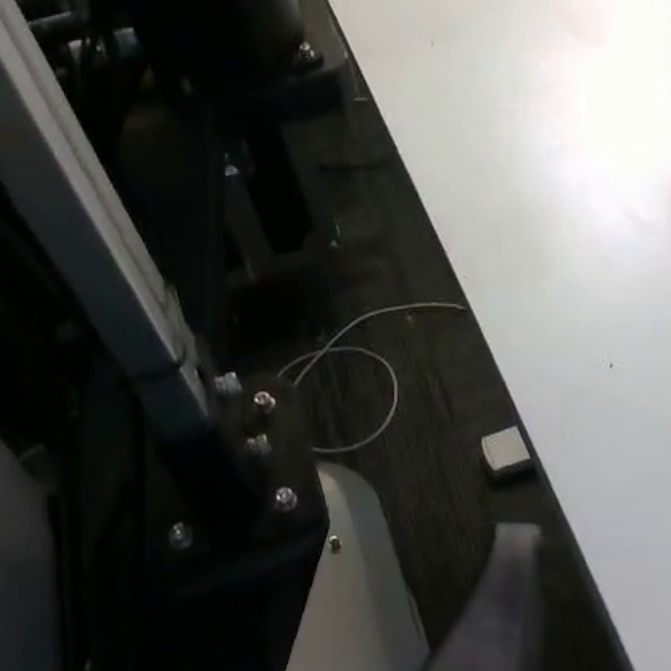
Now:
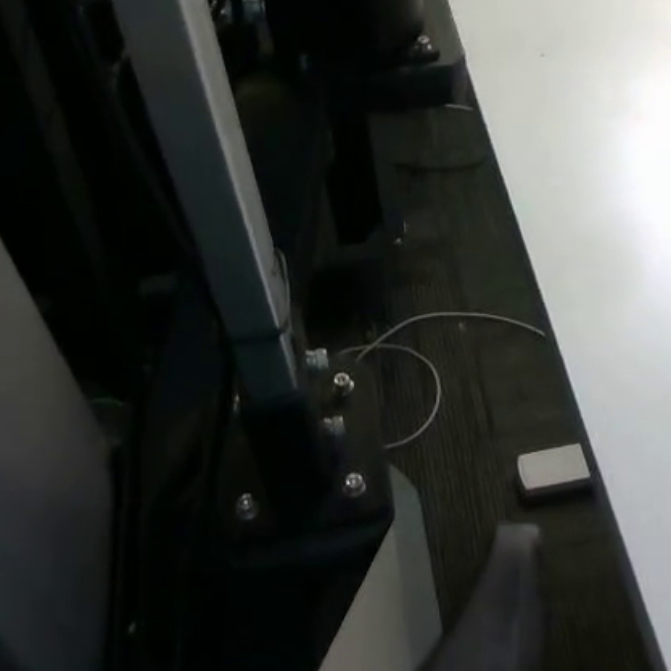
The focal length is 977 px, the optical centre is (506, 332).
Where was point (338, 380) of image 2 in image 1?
[259, 399]
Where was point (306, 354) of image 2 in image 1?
[215, 381]
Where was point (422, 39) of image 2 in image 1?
[304, 46]
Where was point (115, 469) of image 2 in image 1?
[53, 518]
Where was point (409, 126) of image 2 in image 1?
[329, 126]
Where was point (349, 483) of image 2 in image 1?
[280, 498]
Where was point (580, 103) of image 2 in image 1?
[476, 87]
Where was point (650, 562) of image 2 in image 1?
[592, 529]
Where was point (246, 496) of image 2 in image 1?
[178, 525]
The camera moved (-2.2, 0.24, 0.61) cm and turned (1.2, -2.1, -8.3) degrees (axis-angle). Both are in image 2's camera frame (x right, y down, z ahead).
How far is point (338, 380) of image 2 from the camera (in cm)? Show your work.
Same point in image 1: (259, 399)
Lens distortion: small
Corrected for the turn = (259, 399) rotated by (-1.2, 2.1, 8.3) degrees = (288, 385)
Shift in x = 288 − 338 = -50 px
Pixels from centre = 288 − 506 = -218 px
Depth = (focal length × move right − pixels from centre × move ahead) ÷ shift = (977 × (-2.2) − (-218) × 0.61) ÷ (-50) = (-2149.4 − (-132.98)) ÷ (-50) = -2016.42 ÷ (-50) = 40.3 cm
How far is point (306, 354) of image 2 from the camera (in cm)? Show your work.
Same point in image 1: (215, 381)
Lens distortion: small
Corrected for the turn = (215, 381) rotated by (-1.2, 2.1, 8.3) degrees = (248, 361)
Shift in x = 248 − 306 = -58 px
Pixels from centre = 248 − 506 = -258 px
Depth = (focal length × move right − pixels from centre × move ahead) ÷ shift = (977 × (-2.2) − (-258) × 0.61) ÷ (-58) = (-2149.4 − (-157.38)) ÷ (-58) = -1992.02 ÷ (-58) = 34.3 cm
